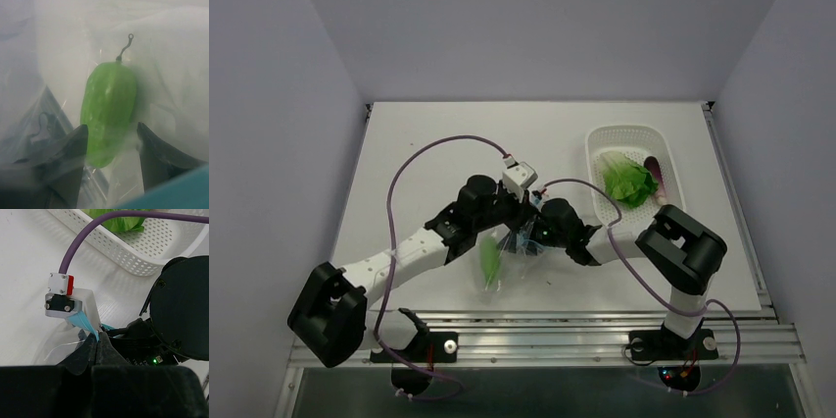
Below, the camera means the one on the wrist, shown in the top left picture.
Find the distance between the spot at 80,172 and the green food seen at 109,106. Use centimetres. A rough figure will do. 7 centimetres
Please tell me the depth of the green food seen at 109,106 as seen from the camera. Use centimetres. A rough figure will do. 17 centimetres
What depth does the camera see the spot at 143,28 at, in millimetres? 154 millimetres
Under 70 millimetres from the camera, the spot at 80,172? nope
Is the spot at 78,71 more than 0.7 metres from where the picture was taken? nope
